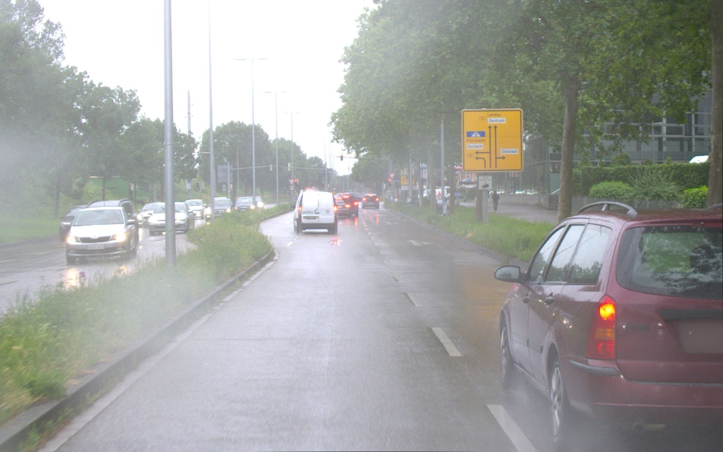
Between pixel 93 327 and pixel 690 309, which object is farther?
pixel 93 327

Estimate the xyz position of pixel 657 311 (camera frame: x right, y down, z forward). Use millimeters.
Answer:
(1522, 455, 6579)

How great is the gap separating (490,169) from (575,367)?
54.7 metres

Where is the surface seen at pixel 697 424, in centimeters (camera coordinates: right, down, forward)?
(170, 101, 647)

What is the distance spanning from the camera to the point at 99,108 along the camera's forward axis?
7562cm

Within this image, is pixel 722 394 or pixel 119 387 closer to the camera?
pixel 722 394

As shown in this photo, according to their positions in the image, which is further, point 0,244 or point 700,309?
point 0,244

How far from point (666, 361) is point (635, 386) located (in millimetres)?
201

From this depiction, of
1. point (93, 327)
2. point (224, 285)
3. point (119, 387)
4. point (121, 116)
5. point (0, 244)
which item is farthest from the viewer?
point (121, 116)

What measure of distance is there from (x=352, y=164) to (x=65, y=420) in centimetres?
4708

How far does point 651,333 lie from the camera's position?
6521 mm

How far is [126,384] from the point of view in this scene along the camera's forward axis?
10465 mm

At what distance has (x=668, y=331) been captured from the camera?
655 cm

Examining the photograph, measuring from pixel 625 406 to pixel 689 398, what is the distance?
321 millimetres

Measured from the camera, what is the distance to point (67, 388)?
8.92m

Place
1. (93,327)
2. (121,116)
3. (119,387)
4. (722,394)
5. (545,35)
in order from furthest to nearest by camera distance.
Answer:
1. (121,116)
2. (545,35)
3. (93,327)
4. (119,387)
5. (722,394)

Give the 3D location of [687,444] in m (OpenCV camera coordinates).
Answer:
(1.66, 1.12, 6.54)

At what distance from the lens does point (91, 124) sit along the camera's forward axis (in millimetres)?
75963

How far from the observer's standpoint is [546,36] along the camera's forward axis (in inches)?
1458

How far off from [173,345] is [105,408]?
3.96 m

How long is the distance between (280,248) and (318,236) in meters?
22.2

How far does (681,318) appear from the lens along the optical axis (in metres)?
6.52

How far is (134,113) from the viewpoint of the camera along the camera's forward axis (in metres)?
75.9
